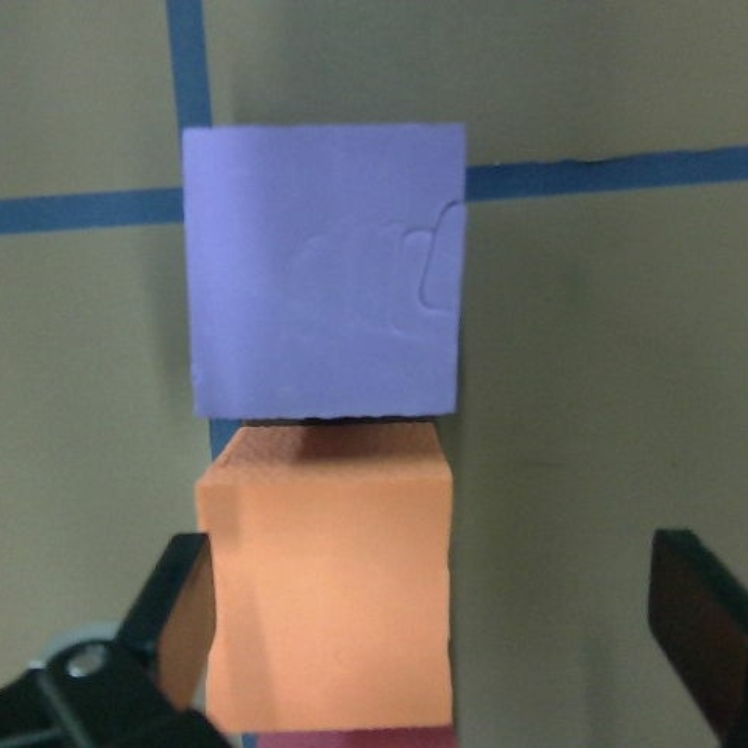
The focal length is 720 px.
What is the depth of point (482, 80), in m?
0.219
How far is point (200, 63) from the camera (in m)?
0.215
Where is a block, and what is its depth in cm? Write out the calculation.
Position in the image: (326, 226)
Edges: (323, 127), (328, 417)
Apparent size = √((328 − 323)² + (417 − 127)²) = 290 px
Real size ≈ 6.2 cm
Depth = focal length × real size / apparent size = 720 × 6.2 / 290 = 15.4 cm
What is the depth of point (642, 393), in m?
0.236
